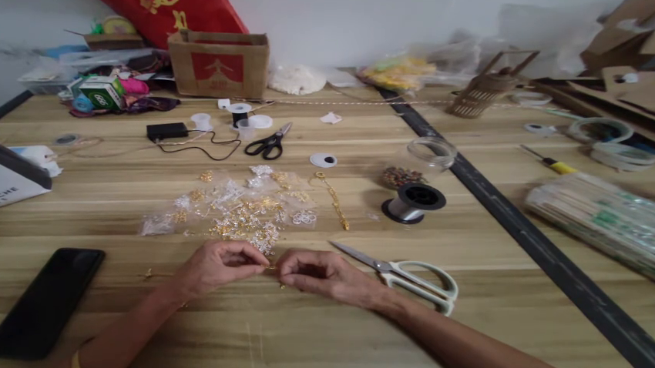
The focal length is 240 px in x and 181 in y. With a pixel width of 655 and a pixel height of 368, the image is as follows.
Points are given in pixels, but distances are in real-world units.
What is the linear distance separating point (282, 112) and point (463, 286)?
0.609 meters

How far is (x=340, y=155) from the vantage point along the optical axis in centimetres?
57.2

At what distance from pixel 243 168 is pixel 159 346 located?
383mm

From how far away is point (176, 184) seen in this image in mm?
408

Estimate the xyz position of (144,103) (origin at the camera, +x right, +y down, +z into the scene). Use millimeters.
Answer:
(-509, -308, 564)

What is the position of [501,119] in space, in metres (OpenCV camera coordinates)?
(0.434, -0.225, 0.803)

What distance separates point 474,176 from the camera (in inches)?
23.16

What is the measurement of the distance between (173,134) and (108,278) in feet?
1.346

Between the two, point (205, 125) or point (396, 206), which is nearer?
point (396, 206)

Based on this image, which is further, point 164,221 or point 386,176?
point 386,176

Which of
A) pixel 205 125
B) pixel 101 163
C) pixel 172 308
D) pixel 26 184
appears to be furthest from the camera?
pixel 205 125

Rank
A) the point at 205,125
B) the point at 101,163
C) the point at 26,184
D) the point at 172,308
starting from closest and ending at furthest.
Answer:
1. the point at 172,308
2. the point at 26,184
3. the point at 101,163
4. the point at 205,125

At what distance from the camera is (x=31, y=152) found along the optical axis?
13.86 inches

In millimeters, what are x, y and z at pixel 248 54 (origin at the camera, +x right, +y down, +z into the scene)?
(-195, -434, 577)

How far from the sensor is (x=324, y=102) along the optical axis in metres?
0.745

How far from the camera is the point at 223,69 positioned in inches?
23.33

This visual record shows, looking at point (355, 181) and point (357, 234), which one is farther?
point (355, 181)

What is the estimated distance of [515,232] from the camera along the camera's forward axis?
1.639ft

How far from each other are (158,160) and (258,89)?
41.3 cm

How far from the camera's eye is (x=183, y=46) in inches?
20.18

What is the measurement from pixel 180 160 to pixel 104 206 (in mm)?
191

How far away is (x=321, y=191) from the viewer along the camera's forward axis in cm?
47.3

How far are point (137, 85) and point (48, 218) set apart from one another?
0.574 m
